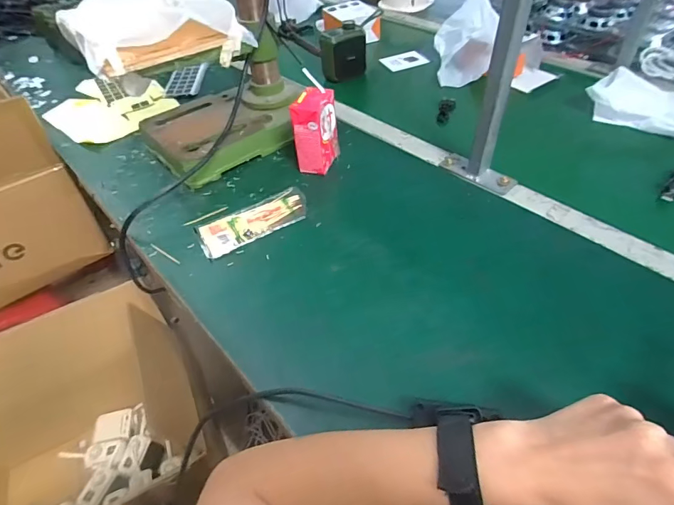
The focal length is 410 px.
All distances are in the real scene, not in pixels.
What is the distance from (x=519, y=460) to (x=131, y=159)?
0.681 m

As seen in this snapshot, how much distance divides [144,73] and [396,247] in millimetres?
382

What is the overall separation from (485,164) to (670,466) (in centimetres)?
41.7

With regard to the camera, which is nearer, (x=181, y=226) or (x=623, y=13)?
(x=181, y=226)

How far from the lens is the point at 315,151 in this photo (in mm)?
578

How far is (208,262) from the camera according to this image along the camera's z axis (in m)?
0.502

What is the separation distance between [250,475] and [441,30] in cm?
90.4

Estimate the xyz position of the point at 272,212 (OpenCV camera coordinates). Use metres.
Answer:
(-0.085, -0.055, 0.550)

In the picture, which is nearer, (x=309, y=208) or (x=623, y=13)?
(x=309, y=208)

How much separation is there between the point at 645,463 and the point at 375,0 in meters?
1.370

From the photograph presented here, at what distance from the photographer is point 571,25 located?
33.80 inches

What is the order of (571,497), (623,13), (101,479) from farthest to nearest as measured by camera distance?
(101,479)
(623,13)
(571,497)

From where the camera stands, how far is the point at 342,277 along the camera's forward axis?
1.527 ft

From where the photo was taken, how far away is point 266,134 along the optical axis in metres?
0.642

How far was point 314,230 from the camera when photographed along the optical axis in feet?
1.732

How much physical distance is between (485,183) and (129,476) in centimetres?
102.9

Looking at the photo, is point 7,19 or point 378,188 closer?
point 378,188

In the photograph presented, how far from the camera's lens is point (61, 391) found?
43.93 inches

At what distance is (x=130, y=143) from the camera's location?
2.358 ft

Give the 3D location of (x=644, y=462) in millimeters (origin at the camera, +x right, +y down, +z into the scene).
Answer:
(170, 116, 222)

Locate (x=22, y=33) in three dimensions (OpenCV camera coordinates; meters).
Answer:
(-0.918, -0.644, 1.210)

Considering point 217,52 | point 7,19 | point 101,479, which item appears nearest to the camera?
point 217,52

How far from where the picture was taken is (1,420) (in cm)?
104.7
